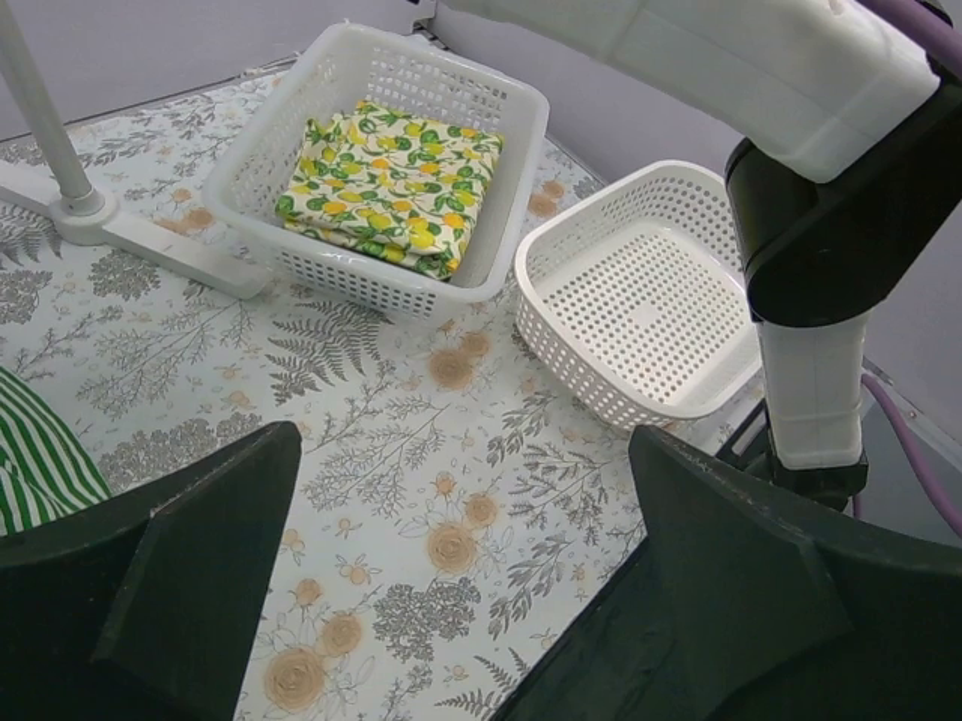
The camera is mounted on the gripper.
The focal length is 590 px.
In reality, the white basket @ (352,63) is 26.7 centimetres wide.
